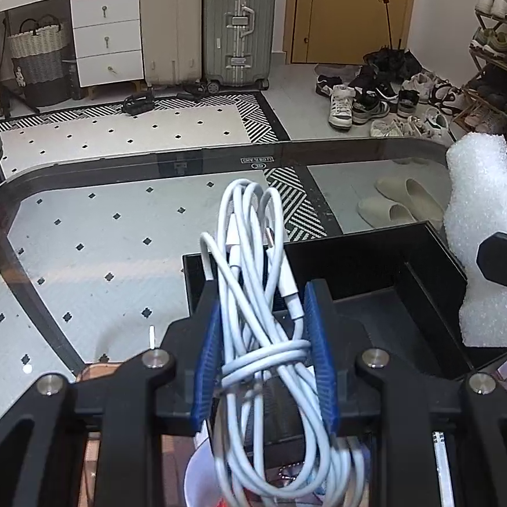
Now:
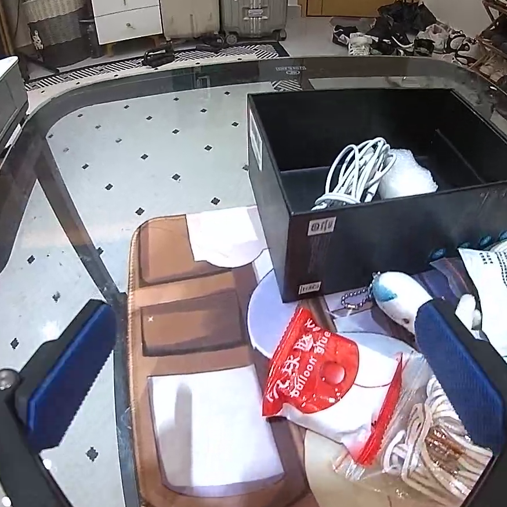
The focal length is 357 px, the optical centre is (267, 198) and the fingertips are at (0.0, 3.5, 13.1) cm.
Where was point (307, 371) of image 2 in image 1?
out of view
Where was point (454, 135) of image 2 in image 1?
[424, 272]
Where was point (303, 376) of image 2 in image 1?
out of view
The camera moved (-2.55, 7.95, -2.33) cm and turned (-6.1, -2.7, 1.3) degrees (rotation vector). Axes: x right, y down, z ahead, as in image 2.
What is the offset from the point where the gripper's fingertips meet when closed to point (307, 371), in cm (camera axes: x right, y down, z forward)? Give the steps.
In image 1: out of view, so can't triangulate
Depth by eye ≈ 14.8 cm
Right of the camera ≈ 1.8 cm
Down from the camera ≈ 7.9 cm
From the fingertips = (right, down, depth) − fingertips = (1.8, 7.9, 14.8) − (0.0, 3.5, 13.1) = (1.8, 4.4, 1.7) cm
Between the fingers? no
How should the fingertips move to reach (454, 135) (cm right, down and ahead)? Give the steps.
In image 1: (424, 272)
Lens distortion: too large to triangulate
Depth by eye ≈ 26.3 cm
Right of the camera ≈ 15.5 cm
Down from the camera ≈ -5.2 cm
From the fingertips = (right, down, depth) − fingertips = (15.5, -5.2, 26.3) − (0.0, 3.5, 13.1) = (15.5, -8.7, 13.2) cm
Between the fingers? no
